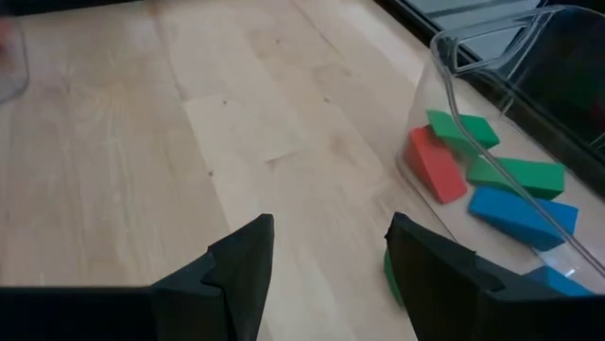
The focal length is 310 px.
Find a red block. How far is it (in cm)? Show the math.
Position in the image: (427, 154)
Endpoints: (410, 132), (458, 197)
Apparent span = √((458 − 410)² + (197 − 132)²) = 81 px
Physical span ≈ 6.5 cm
Depth = focal length × physical span / apparent span = 310 × 6.5 / 81 = 24.9 cm
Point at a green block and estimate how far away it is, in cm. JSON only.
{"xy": [539, 175], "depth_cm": 24.3}
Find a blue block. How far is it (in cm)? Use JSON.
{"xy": [498, 206], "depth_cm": 23.9}
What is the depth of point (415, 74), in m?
0.352
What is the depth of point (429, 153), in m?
0.253
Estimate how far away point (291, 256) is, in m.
0.217
